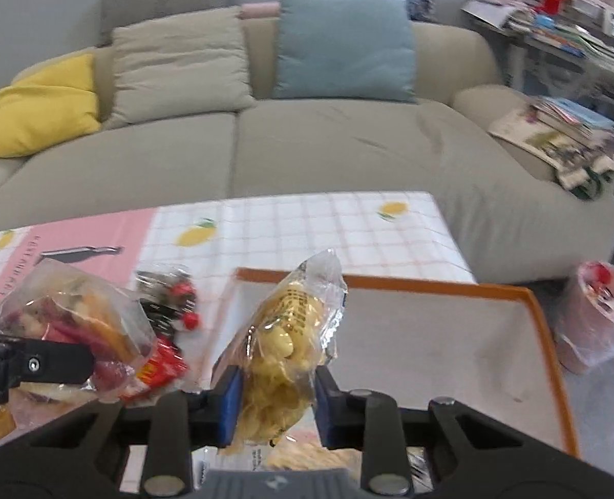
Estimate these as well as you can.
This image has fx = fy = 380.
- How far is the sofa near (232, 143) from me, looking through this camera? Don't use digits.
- Thirty-six inches
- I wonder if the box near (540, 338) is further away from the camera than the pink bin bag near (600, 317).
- No
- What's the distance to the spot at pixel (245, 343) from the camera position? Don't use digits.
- Five inches
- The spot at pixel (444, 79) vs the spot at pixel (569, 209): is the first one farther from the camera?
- Yes
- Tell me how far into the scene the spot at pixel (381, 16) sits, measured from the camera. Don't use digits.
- Forty-two inches
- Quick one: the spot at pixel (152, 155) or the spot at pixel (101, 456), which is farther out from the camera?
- The spot at pixel (152, 155)
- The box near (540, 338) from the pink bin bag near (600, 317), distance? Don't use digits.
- Twenty-three inches
